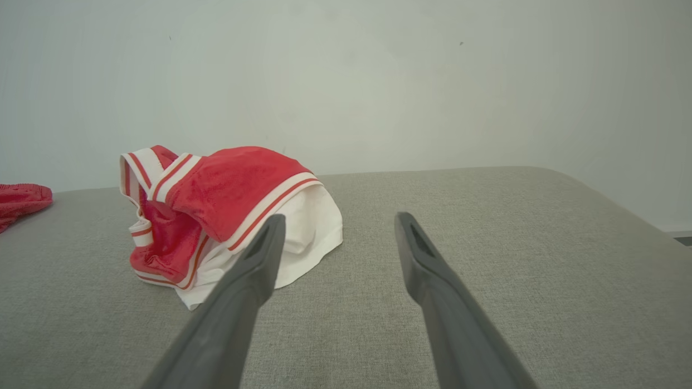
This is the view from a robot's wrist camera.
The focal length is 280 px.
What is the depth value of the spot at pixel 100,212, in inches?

Approximately 15.0 in.

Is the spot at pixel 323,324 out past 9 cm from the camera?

Yes.

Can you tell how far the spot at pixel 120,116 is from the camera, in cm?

Approximately 59.2 cm.

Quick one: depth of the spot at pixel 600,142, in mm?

Approximately 584 mm.

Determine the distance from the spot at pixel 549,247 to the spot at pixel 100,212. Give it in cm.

Approximately 56.6 cm.

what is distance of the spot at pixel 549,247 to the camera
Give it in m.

Approximately 0.270 m.

